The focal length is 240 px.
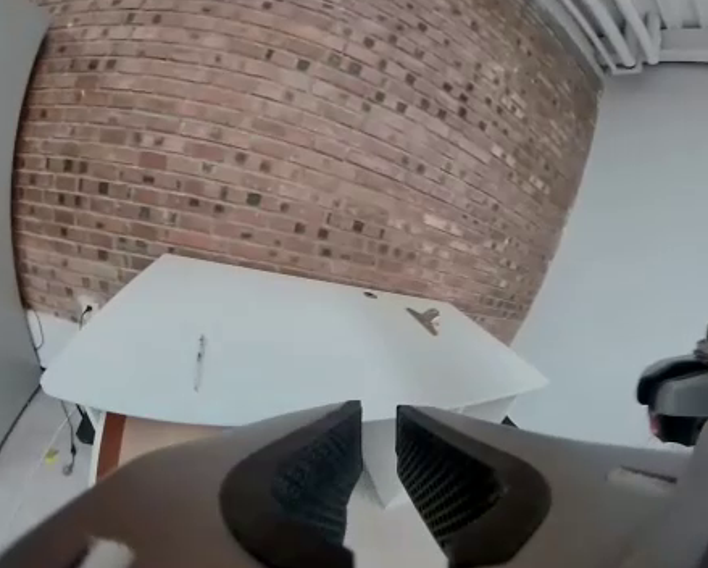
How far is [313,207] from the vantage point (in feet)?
2.726

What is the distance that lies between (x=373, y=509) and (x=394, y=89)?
161.3cm

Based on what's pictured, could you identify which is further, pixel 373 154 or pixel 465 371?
pixel 373 154

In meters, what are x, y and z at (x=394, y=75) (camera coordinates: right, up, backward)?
(0.129, 0.751, -0.710)

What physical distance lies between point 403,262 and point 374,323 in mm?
389

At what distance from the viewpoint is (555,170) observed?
105.1cm

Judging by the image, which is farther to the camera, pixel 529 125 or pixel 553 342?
pixel 553 342

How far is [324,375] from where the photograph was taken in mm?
448

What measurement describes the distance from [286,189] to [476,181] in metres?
0.801

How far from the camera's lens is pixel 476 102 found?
2.664ft

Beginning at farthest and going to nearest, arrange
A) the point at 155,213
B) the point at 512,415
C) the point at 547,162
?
the point at 512,415 > the point at 547,162 > the point at 155,213

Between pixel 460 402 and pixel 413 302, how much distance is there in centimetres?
57.0

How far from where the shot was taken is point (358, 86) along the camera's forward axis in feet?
2.307

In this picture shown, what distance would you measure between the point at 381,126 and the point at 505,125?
62.9 centimetres

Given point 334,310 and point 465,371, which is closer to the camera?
point 465,371

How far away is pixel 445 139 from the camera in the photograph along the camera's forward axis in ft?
2.786

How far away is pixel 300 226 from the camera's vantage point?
844 millimetres

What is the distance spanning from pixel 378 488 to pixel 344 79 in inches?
61.59

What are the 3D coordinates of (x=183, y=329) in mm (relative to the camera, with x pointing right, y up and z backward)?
(-341, -89, -433)

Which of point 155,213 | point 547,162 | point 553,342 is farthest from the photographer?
point 553,342

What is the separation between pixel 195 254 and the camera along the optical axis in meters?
0.775

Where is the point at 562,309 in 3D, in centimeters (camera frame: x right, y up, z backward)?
(130.0, -15.5, -121.6)

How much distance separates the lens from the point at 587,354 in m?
1.019
